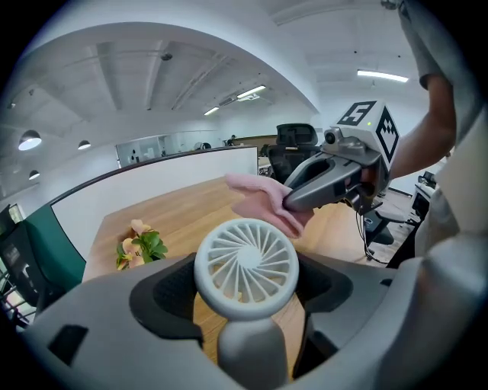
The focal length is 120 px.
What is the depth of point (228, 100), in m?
3.846
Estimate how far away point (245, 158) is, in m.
1.179
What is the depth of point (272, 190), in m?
0.134
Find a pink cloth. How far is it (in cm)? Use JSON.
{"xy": [264, 194], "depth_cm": 13.7}
